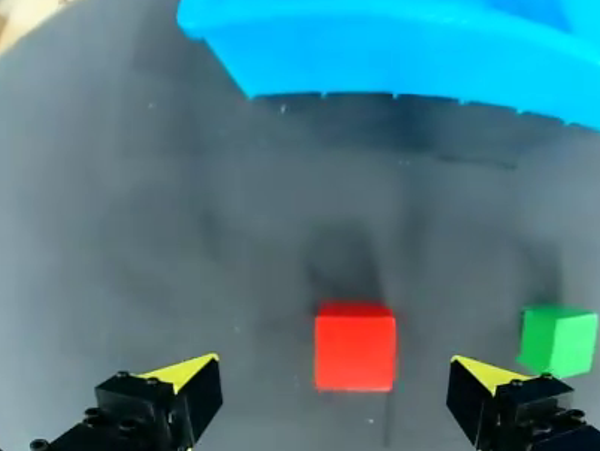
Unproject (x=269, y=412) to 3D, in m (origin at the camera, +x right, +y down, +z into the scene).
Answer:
(-0.018, 0.094, 0.139)

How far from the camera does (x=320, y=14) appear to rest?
80 mm

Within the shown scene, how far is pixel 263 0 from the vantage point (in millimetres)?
78

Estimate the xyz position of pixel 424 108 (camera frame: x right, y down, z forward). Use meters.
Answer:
(0.059, -0.058, 0.138)

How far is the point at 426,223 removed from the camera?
135mm

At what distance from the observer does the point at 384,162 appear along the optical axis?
0.456 feet

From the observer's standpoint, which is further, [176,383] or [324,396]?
[324,396]

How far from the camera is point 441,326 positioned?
5.16 inches

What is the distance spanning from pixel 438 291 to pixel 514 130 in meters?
0.094

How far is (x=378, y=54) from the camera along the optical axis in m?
0.105

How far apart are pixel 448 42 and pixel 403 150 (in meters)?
0.059

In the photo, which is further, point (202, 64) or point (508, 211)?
point (202, 64)

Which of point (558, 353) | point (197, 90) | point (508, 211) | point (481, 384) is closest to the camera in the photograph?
point (481, 384)

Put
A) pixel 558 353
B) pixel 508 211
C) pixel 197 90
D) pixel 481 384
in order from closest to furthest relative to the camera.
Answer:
pixel 481 384 < pixel 558 353 < pixel 508 211 < pixel 197 90

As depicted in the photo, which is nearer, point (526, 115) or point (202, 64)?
point (526, 115)

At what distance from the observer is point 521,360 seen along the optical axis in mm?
122

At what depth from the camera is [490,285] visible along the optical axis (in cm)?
12.9

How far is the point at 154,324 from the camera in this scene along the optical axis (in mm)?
149

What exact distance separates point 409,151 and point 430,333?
0.086m

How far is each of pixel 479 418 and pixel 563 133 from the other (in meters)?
0.159

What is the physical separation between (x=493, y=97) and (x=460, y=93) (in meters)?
0.018

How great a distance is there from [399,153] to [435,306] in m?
0.074

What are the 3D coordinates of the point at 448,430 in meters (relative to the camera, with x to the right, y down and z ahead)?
(0.076, 0.108, 0.127)
